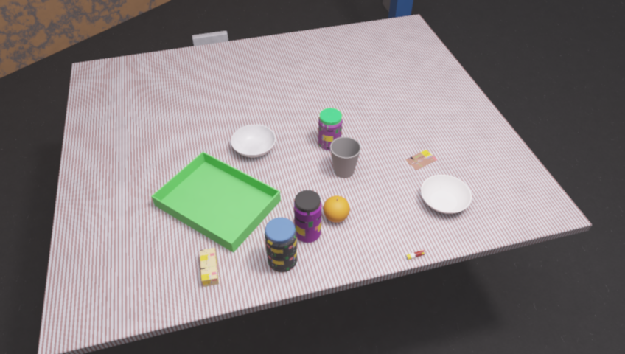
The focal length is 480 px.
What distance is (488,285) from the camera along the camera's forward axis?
2.03m

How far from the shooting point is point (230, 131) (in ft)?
5.16

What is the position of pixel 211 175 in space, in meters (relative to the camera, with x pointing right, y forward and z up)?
(-0.303, 1.436, 0.003)

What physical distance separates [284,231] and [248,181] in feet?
1.05

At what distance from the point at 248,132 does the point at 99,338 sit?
0.73 meters

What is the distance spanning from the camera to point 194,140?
5.068ft

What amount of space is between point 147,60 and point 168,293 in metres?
1.03

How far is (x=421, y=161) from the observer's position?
148.0cm

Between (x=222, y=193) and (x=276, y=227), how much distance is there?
1.036 feet

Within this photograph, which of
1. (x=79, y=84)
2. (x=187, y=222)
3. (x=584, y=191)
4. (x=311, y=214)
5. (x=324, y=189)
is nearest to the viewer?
(x=311, y=214)

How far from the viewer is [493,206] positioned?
136.3cm

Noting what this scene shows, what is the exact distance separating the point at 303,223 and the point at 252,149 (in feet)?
1.31

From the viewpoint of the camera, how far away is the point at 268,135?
1.53 m

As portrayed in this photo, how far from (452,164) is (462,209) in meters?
0.21

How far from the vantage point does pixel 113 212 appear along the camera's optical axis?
53.03 inches

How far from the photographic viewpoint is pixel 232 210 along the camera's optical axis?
1.35 meters

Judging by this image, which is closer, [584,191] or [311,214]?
[311,214]

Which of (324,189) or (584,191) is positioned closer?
(324,189)

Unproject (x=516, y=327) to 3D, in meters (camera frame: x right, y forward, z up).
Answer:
(0.808, 1.902, -0.598)

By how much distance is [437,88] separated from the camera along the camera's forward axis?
1732mm

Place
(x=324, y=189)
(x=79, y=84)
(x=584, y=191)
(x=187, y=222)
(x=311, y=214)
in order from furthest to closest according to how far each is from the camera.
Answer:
(x=584, y=191), (x=79, y=84), (x=324, y=189), (x=187, y=222), (x=311, y=214)

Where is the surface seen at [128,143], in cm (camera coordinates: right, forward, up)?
(-58.8, 153.5, 10.7)

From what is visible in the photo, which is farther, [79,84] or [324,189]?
[79,84]
